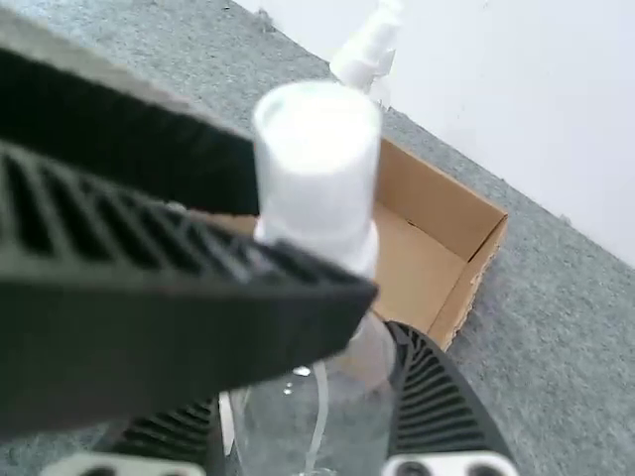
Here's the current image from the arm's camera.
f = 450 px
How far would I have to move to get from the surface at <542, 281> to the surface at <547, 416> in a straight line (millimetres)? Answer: 132 mm.
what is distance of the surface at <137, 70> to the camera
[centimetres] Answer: 44 cm.
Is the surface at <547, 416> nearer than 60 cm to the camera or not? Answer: Yep.
